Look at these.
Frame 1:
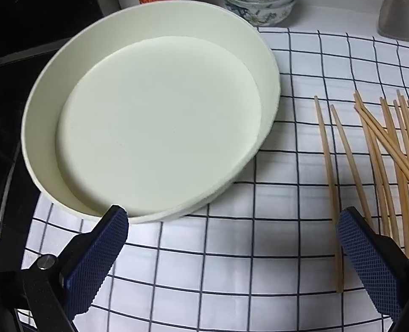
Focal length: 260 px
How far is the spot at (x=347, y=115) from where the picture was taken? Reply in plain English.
Depth: 296 mm.
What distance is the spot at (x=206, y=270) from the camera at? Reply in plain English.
Somewhere near 246 mm.
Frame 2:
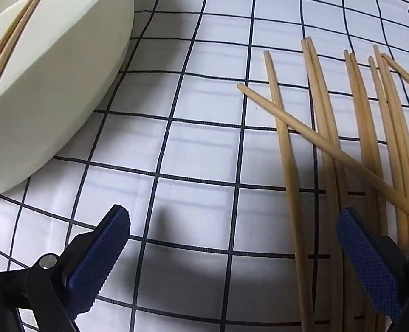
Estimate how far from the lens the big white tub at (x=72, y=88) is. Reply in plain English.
I'd estimate 125 mm.
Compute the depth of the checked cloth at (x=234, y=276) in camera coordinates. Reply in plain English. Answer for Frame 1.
I'd say 241 mm.
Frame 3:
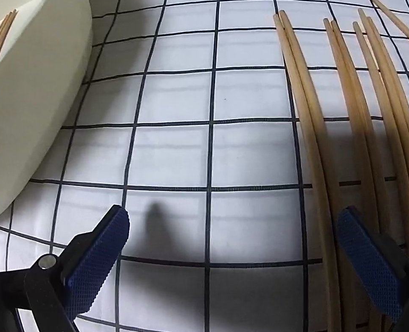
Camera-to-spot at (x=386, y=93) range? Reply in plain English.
The camera is 135 mm from the spot at (x=386, y=93).
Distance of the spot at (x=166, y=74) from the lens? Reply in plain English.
Approximately 167 mm.
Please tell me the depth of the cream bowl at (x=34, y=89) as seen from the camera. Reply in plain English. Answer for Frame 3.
Roughly 115 mm from the viewpoint.
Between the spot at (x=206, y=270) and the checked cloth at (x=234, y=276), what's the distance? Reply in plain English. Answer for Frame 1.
~28 mm
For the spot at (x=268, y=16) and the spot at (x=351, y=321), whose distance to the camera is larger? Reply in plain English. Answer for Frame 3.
The spot at (x=268, y=16), by depth.
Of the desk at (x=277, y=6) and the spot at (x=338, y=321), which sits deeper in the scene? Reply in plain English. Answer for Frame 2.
Looks like the desk at (x=277, y=6).
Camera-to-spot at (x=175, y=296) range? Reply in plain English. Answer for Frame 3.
Roughly 120 mm.
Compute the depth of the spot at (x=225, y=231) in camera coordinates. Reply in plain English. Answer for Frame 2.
About 141 mm from the camera.
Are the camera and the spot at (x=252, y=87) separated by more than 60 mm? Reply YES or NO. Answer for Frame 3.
YES
